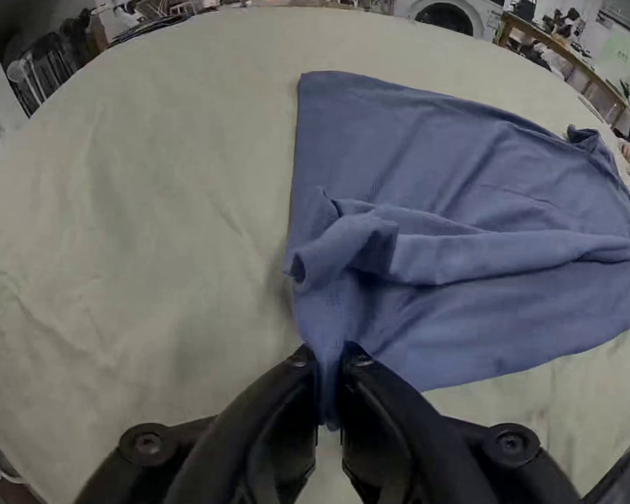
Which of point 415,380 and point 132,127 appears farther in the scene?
point 132,127

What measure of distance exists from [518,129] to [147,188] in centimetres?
41.9

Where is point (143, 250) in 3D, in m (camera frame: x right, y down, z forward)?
(-0.115, 0.001, 0.140)

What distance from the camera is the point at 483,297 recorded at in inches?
6.52

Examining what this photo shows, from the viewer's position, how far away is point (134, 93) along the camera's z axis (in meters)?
0.231

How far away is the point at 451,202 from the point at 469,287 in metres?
0.074

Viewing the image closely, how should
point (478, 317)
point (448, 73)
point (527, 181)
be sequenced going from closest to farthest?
1. point (478, 317)
2. point (527, 181)
3. point (448, 73)

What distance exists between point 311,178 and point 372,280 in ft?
0.288

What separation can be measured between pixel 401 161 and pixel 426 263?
3.66 inches

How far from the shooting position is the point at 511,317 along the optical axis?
0.162 m

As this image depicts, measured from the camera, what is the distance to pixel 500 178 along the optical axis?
0.202 metres

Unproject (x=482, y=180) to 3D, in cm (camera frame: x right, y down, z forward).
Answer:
(16.7, -7.0, 20.1)

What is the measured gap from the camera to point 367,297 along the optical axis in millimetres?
165

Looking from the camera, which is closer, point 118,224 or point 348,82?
point 118,224

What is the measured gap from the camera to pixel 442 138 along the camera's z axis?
0.694ft

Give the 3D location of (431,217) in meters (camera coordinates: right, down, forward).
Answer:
(0.091, -0.026, 0.177)

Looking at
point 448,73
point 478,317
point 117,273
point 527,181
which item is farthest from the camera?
point 448,73

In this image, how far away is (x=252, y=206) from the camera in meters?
0.159

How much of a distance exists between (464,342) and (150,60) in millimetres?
613

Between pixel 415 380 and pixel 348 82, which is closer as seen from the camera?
pixel 415 380

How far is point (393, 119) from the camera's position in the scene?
0.215 meters

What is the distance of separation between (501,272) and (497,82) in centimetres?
40.6

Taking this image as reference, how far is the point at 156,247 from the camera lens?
0.142 meters
